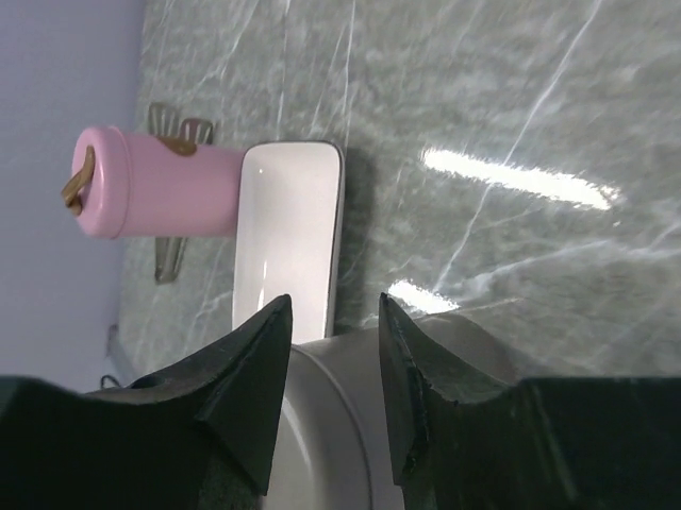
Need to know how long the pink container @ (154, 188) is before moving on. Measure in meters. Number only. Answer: 0.136
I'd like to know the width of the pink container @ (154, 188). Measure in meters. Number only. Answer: 0.097
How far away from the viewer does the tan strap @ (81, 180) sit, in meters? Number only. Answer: 0.384
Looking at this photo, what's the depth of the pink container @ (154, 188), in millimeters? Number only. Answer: 389
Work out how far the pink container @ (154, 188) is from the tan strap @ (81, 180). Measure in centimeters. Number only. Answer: 6.7
